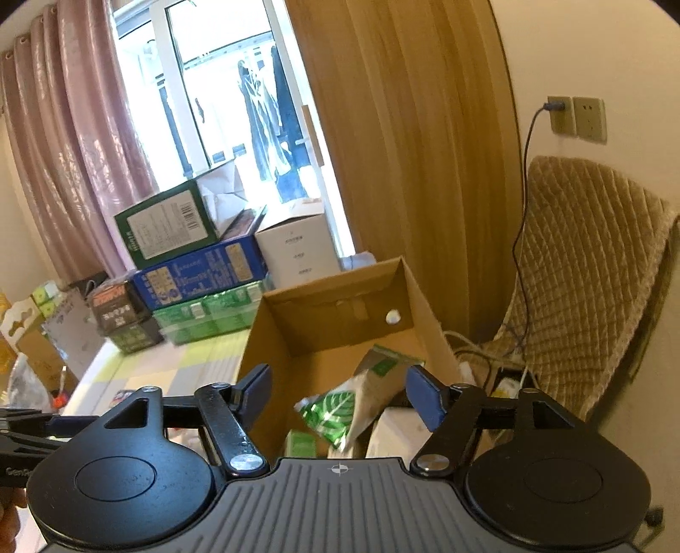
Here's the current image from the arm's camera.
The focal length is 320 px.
Seen from the camera, the green packet at (336,410) lies at a depth of 32.5 cm.
The range from the camera to the spot at (189,326) is 60.0 cm.
The distance from the camera to the spot at (514,292) is 76.3 cm.
Of the spot at (402,374) and the spot at (366,423), the one in front from the camera's view is the spot at (366,423).
From where the picture was taken, the spot at (352,431) is about 30.9 cm away.
The distance between the lens and the spot at (211,178) is 53.4 cm.
